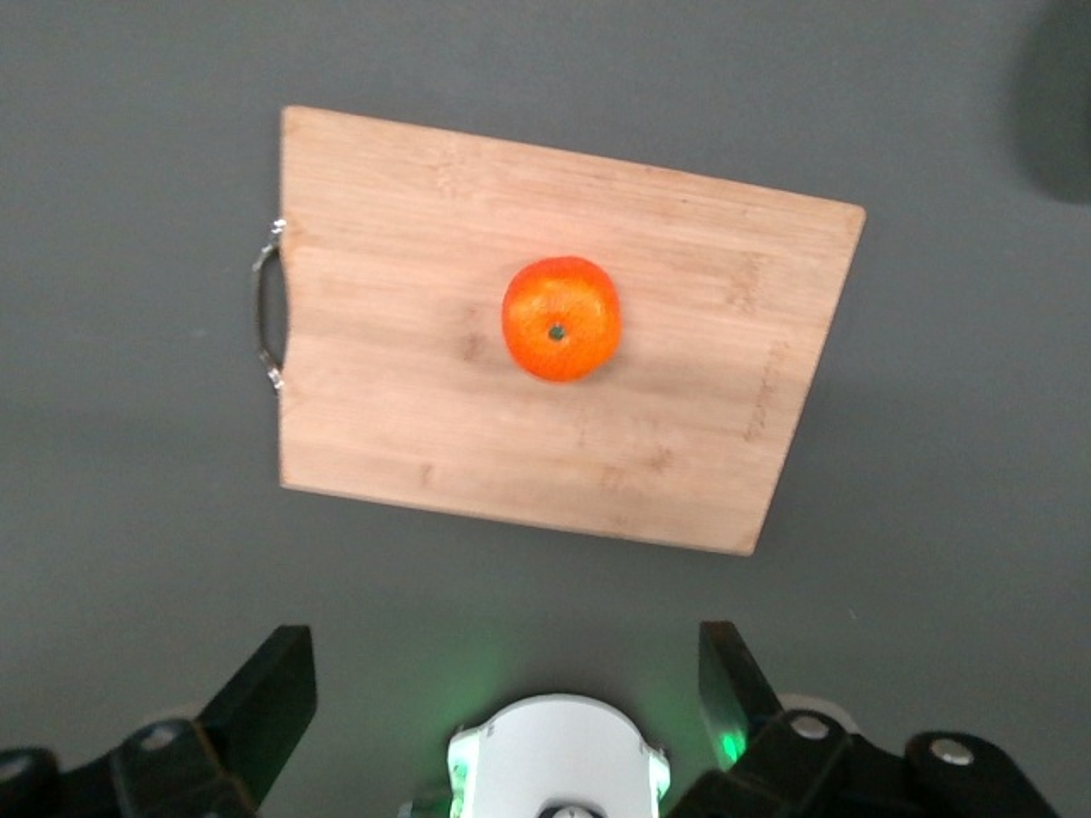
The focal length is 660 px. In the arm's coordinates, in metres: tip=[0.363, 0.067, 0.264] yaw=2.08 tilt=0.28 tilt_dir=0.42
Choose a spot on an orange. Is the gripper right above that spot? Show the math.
Orange: at (563, 311)
Going straight down, the gripper lands at: (543, 356)
Error right in the image ≈ 0.014 m
Error up in the image ≈ 0.045 m
Image right, in the arm's axes = (cos(yaw), sin(yaw)) = (cos(2.08), sin(2.08)) = (-0.487, 0.873)
Image up, in the arm's axes = (-sin(yaw), cos(yaw)) = (-0.873, -0.487)
Move = error right * image right + error up * image up = 0.014 * (-0.487, 0.873) + 0.045 * (-0.873, -0.487) = (-0.046, -0.010) m
New position = tip + move = (0.363, 0.067) + (-0.046, -0.010) = (0.317, 0.057) m
Distance to move = sqrt((-0.046)^2 + (-0.010)^2) = 0.047 m
Lined up (within 0.02 m)? 0.047 >= 0.02, so no
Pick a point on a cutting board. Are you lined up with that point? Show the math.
Cutting board: at (406, 404)
Going straight down, the gripper lands at: (543, 356)
Error right in the image ≈ -0.088 m
Error up in the image ≈ -0.026 m
Image right, in the arm's axes = (cos(yaw), sin(yaw)) = (cos(2.08), sin(2.08)) = (-0.487, 0.873)
Image up, in the arm's axes = (-sin(yaw), cos(yaw)) = (-0.873, -0.487)
Move = error right * image right + error up * image up = -0.088 * (-0.487, 0.873) + (-0.026) * (-0.873, -0.487) = (0.066, -0.064) m
New position = tip + move = (0.363, 0.067) + (0.066, -0.064) = (0.429, 0.003) m
Distance to move = sqrt(0.066^2 + (-0.064)^2) = 0.092 m
Lined up (within 0.02 m)? 0.092 >= 0.02, so no
